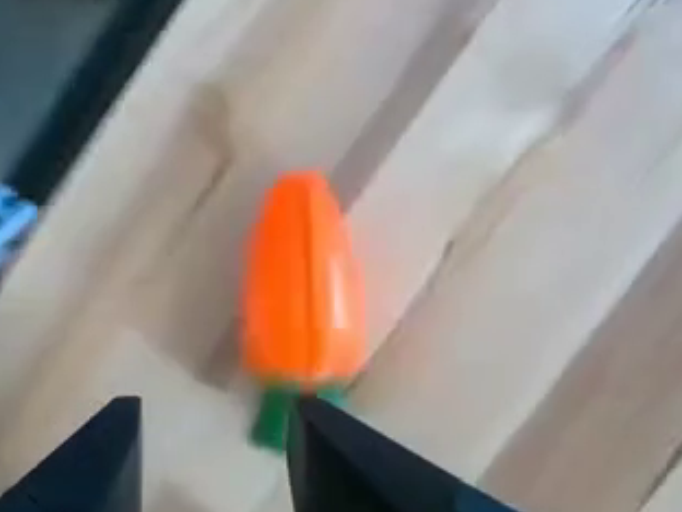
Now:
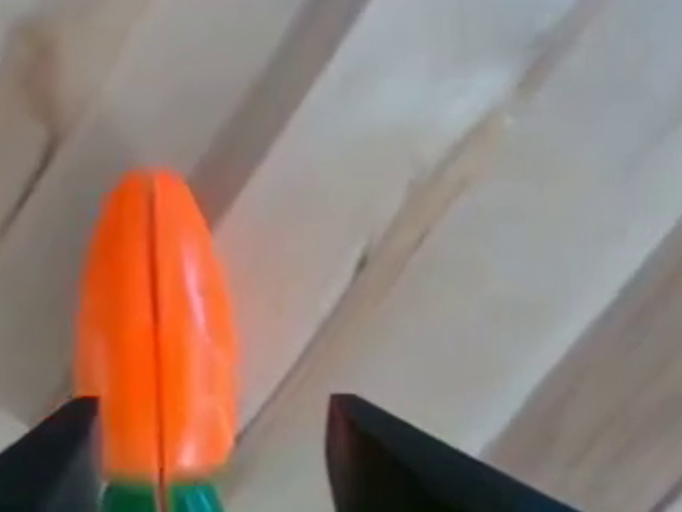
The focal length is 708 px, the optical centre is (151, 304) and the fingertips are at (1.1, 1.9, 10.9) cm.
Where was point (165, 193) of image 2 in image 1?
[315, 183]
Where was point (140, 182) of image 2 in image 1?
[296, 180]
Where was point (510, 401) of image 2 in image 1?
[567, 347]
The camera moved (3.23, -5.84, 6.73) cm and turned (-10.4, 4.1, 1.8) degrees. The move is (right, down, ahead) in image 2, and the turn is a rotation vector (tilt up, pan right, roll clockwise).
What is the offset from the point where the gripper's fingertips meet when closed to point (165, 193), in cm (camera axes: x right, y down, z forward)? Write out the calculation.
In image 1: (315, 183)
Lens distortion: small
With the camera's turn undone = (315, 183) rotated by (10.4, -4.1, -1.8) degrees = (263, 43)
Parallax in y = 43 - 193 = -150 px
Pixels from centre = 43 - 304 = -261 px
Depth = (focal length * move down - pixels from centre * move ahead) / parallax = (708 * (-5.84) - (-261) * 6.73) / (-150) = (-4134.72 - (-1756.53)) / (-150) = -2378.19 / (-150) = 15.9 cm
Right of the camera = (x - centre x) * depth / focal length = (165 - 151) * 15.9 / 708 = 0.3 cm
Down from the camera = (y - centre y) * depth / focal length = (193 - 304) * 15.9 / 708 = -2.5 cm
From the fingertips = (right, down, depth) - fingertips = (0.3, -2.5, 15.9) - (1.1, 1.9, 10.9) = (-0.8, -4.4, 5.0) cm
Between the fingers? no
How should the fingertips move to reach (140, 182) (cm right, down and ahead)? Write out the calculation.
In image 1: (296, 180)
Lens distortion: small
With the camera's turn undone = (296, 180) rotated by (10.4, -4.1, -1.8) degrees = (244, 40)
Parallax in y = 40 - 182 = -142 px
Pixels from centre = 40 - 304 = -264 px
Depth = (focal length * move down - pixels from centre * move ahead) / parallax = (708 * (-5.84) - (-264) * 6.73) / (-142) = (-4134.72 - (-1776.72)) / (-142) = -2358 / (-142) = 16.6 cm
Right of the camera = (x - centre x) * depth / focal length = (140 - 151) * 16.6 / 708 = -0.3 cm
Down from the camera = (y - centre y) * depth / focal length = (182 - 304) * 16.6 / 708 = -2.9 cm
From the fingertips = (right, down, depth) - fingertips = (-0.3, -2.9, 16.6) - (1.1, 1.9, 10.9) = (-1.4, -4.8, 5.7) cm
Between the fingers? no
